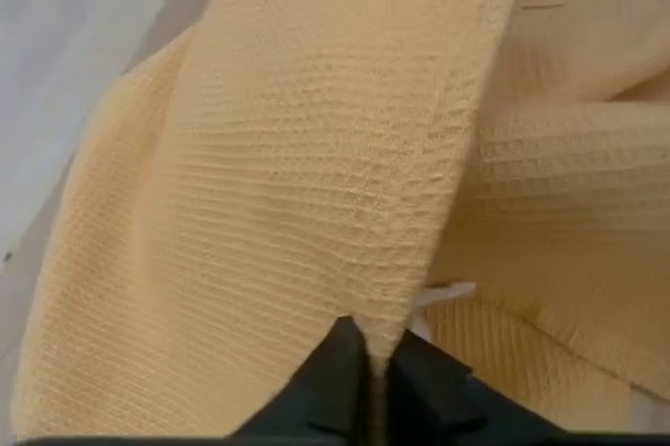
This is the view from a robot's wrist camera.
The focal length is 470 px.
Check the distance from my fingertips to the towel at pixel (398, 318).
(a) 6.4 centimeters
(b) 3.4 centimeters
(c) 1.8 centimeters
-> c
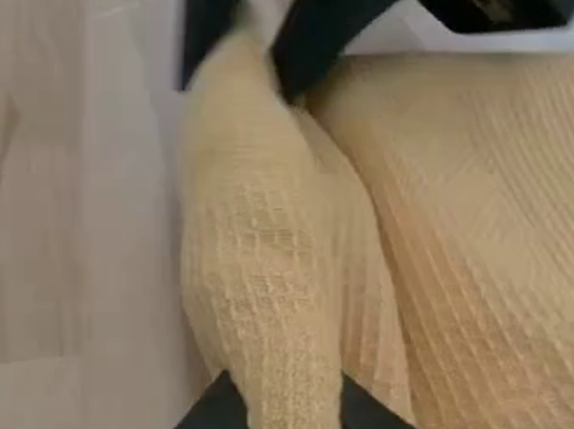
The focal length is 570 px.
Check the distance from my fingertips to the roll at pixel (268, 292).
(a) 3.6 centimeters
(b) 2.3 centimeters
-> b
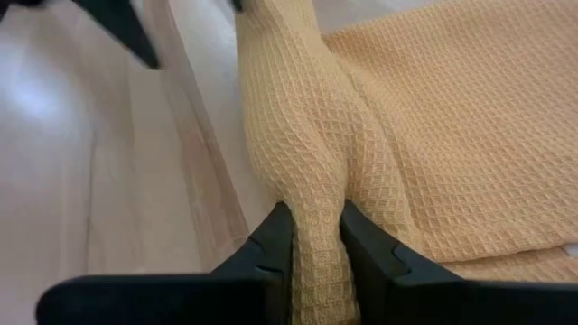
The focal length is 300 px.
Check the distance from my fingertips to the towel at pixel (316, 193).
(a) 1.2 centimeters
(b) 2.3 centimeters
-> b
